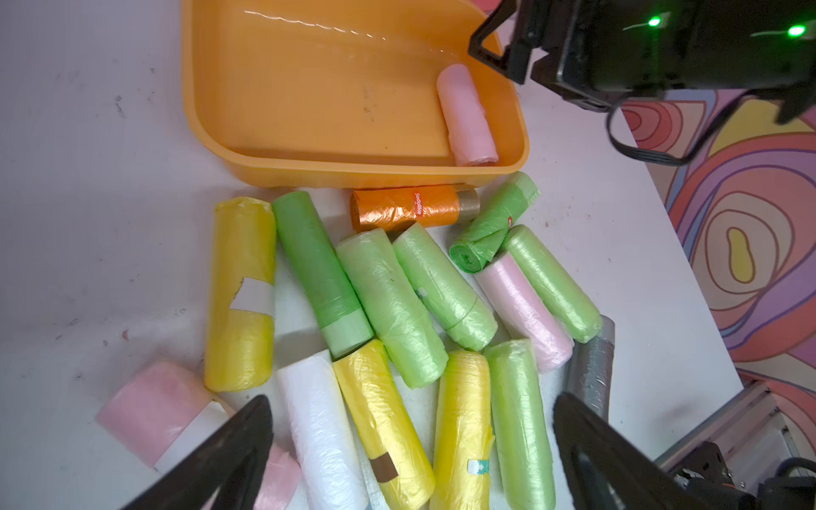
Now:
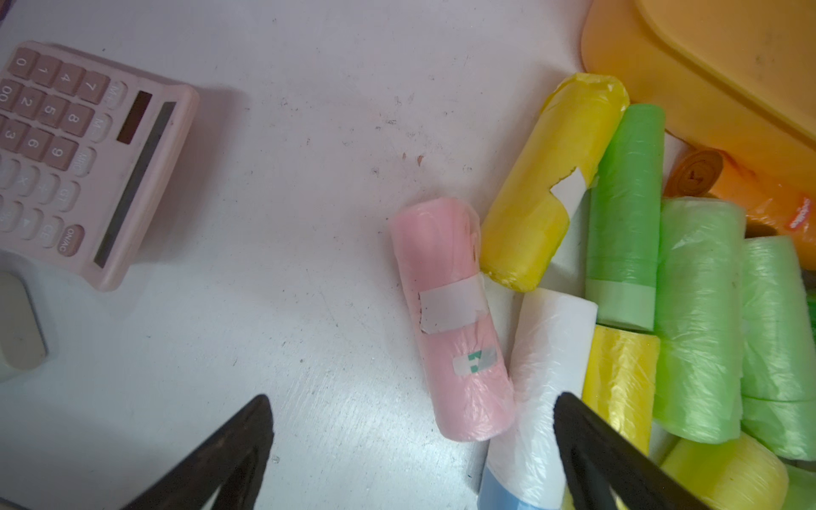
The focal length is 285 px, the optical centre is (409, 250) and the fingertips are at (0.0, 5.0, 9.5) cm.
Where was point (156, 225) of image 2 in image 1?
out of view
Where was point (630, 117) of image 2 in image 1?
[279, 208]
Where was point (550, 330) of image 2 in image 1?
[292, 399]
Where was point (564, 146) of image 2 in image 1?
[232, 262]
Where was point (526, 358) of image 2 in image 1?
[292, 428]
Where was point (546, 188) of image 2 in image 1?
[228, 306]
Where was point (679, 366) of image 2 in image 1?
[399, 347]
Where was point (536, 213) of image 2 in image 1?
[231, 328]
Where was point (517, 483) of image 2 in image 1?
out of view
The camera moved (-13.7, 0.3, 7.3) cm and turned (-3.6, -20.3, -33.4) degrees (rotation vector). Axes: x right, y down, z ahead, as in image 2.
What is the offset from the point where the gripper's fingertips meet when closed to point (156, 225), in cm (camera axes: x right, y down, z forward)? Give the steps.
In image 1: out of view, so can't triangulate
Depth by eye ≈ 19.2 cm
Right of the camera = (x - centre x) · depth / focal length = (156 - 409) · 19.2 / 285 = -17.0 cm
Down from the camera = (y - centre y) · depth / focal length = (225 - 250) · 19.2 / 285 = -1.7 cm
Offset = (right, down, depth) - fingertips = (-17.0, -1.7, 19.2) - (0.0, 5.0, 9.5) = (-17.0, -6.7, 9.7) cm
Between the fingers? no
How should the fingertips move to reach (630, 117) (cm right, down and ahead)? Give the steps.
In image 1: (279, 208)
Lens distortion: small
With the camera's turn undone = (279, 208) rotated by (3.6, 20.3, 33.4) degrees = (427, 160)
Disparity in x = 427 - 630 = -203 px
Pixels from centre = 427 - 409 = 18 px
Depth = (focal length · move right - pixels from centre · move ahead) / disparity = (285 · (-13.7) - 18 · 7.3) / (-203) = (-3904.5 - 131.4) / (-203) = -4035.9 / (-203) = 19.9 cm
Right of the camera ≈ 15.5 cm
Down from the camera ≈ -8.8 cm
Offset = (right, down, depth) - fingertips = (15.5, -8.8, 19.9) - (0.0, 5.0, 9.5) = (15.5, -13.8, 10.4) cm
Between the fingers? no
